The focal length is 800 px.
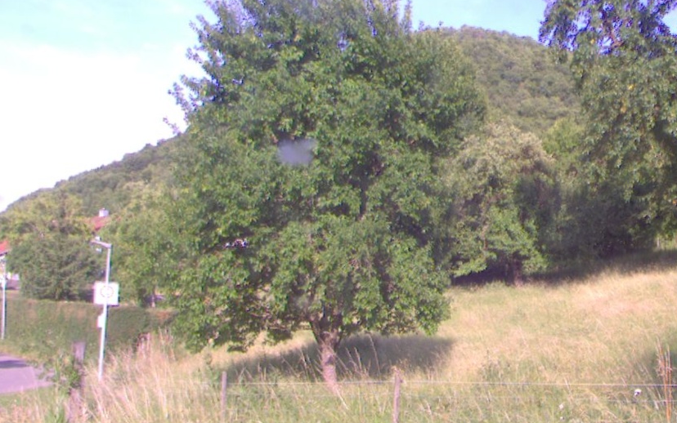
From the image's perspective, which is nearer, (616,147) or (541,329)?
(541,329)

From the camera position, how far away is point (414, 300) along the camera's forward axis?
44.9ft

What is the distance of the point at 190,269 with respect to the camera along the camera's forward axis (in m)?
13.9

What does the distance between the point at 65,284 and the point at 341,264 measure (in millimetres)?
40593

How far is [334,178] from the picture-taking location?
13.9 meters

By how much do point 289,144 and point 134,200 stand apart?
58.2m

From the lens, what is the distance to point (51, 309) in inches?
1697

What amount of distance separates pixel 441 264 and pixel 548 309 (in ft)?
39.6

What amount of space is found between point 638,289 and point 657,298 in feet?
15.2

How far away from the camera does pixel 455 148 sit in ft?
48.9

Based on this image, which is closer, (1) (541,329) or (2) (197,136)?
(2) (197,136)

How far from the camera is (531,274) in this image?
41.8m

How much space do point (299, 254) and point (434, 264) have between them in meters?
2.72

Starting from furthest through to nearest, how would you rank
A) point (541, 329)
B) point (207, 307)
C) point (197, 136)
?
point (541, 329) > point (197, 136) > point (207, 307)

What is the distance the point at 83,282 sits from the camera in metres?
50.4

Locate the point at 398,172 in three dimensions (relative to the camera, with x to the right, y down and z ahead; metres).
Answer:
(1.06, -0.64, 14.10)

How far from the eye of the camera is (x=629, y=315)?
19311mm

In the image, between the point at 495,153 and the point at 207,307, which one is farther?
the point at 495,153

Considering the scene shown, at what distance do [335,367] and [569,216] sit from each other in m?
21.6

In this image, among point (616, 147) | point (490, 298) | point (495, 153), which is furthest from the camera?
point (495, 153)

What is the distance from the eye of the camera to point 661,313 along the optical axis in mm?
20052

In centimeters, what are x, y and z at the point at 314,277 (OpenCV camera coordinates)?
(-40, 113, 1463)

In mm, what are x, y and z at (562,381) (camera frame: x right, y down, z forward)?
(3669, 2676, 12716)
